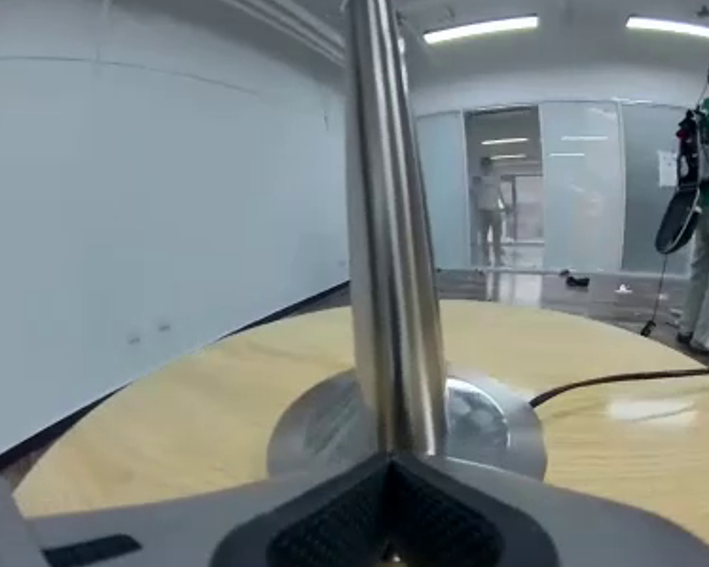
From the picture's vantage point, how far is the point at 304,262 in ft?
10.622

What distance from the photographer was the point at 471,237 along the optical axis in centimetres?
417.0

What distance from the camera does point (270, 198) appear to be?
9.291 ft

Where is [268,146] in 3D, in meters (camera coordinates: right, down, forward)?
(-0.883, -1.382, 2.777)

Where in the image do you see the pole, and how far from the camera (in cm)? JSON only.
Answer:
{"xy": [393, 270], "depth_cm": 10.6}

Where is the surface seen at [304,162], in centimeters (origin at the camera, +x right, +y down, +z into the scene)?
(-58.7, -139.1, 320.5)

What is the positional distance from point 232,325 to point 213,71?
89.78 inches

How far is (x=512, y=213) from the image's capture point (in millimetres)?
3753

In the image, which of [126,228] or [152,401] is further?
[126,228]

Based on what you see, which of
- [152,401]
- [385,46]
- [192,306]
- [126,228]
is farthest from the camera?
[192,306]

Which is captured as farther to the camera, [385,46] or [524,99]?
[524,99]

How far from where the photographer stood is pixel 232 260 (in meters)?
2.490

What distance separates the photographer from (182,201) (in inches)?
82.86

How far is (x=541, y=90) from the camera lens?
3.170 metres

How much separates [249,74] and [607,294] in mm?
4322

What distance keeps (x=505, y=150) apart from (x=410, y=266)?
4556 millimetres

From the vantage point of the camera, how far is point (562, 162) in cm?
323.5

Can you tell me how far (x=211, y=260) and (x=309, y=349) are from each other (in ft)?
7.629
